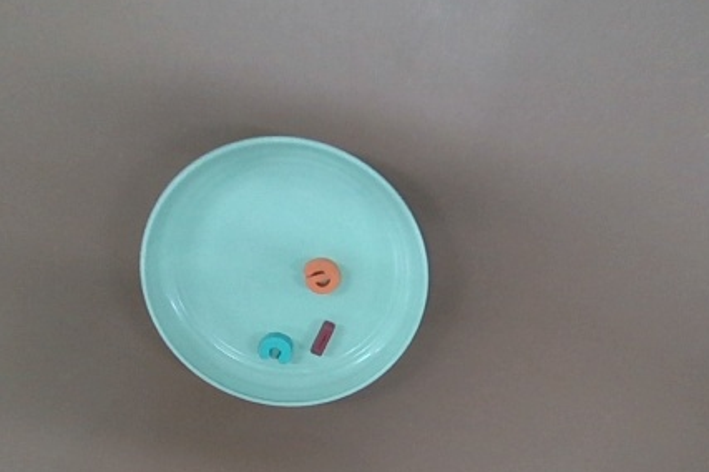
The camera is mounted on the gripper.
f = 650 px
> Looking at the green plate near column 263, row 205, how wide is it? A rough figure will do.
20 centimetres
